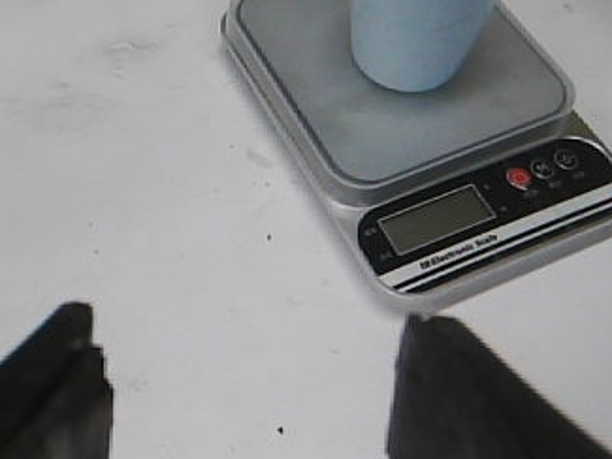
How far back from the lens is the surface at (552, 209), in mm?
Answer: Around 448mm
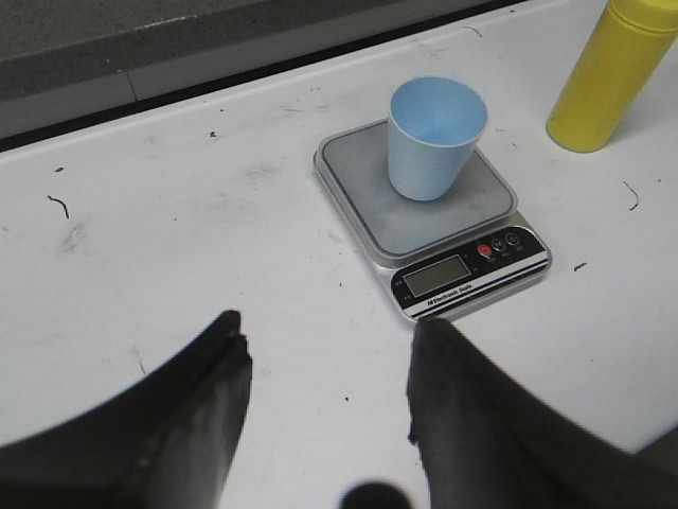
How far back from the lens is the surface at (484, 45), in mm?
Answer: Around 638mm
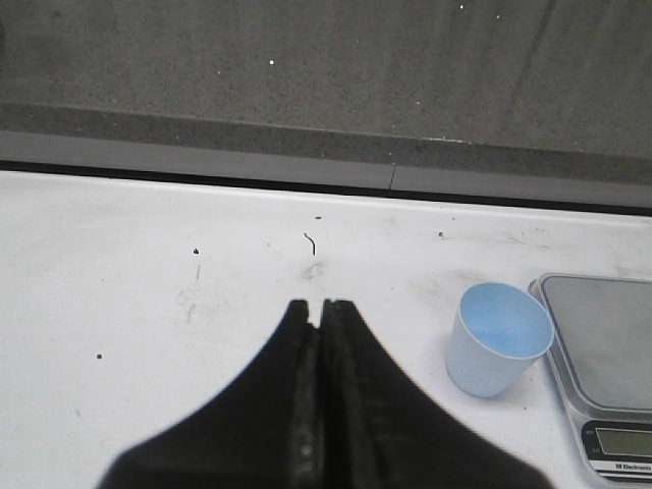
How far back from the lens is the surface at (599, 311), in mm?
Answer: Around 478mm
